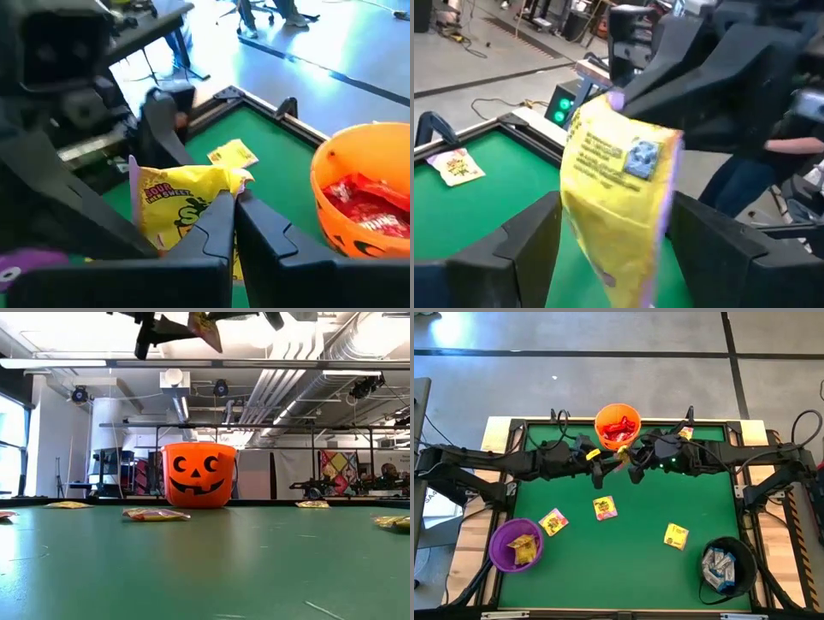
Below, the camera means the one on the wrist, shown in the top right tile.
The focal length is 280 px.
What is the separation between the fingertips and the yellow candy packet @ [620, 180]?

2.0 centimetres

